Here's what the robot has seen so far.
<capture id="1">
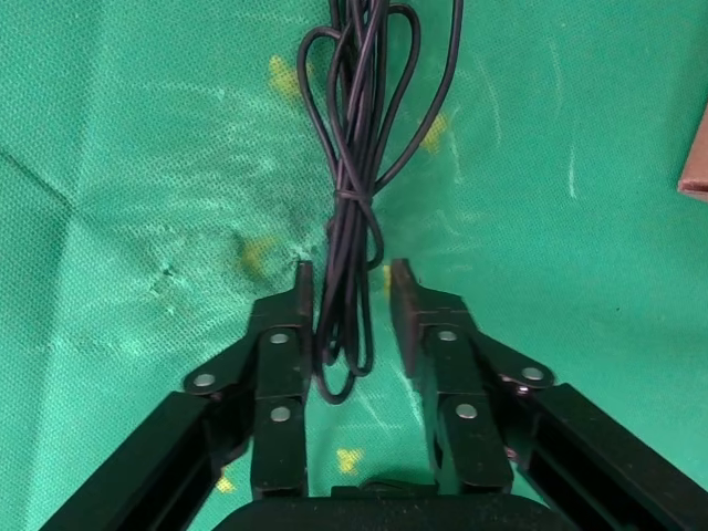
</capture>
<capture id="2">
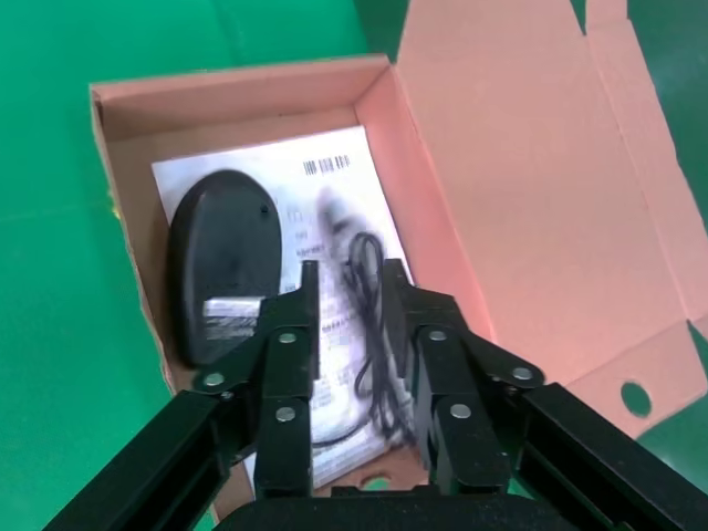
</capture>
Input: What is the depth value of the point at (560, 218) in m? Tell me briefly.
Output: Around 0.314 m.
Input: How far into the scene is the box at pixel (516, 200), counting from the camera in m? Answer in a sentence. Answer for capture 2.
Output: It's 0.302 m away.
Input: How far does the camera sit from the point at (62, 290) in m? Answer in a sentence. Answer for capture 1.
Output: I'd say 0.138 m.
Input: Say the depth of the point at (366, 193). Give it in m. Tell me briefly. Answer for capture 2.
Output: About 0.324 m.
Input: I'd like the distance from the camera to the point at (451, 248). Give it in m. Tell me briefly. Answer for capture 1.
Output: 0.189 m or so.
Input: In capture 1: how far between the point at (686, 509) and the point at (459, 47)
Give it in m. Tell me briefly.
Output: Approximately 0.150 m.
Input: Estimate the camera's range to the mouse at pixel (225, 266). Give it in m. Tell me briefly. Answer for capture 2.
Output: Depth: 0.256 m.
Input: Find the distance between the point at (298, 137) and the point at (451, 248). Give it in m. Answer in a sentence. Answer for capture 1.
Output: They're about 0.074 m apart.
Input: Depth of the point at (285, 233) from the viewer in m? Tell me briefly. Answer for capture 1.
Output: Estimated at 0.162 m.
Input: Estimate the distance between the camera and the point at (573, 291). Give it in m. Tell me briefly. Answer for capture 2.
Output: 0.311 m or so.
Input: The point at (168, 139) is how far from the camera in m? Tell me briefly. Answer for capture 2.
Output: Around 0.274 m.
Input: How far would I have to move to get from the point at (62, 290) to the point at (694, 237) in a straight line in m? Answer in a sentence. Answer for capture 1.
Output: It comes to 0.273 m.
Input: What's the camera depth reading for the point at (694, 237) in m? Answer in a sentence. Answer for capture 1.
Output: I'd say 0.242 m.
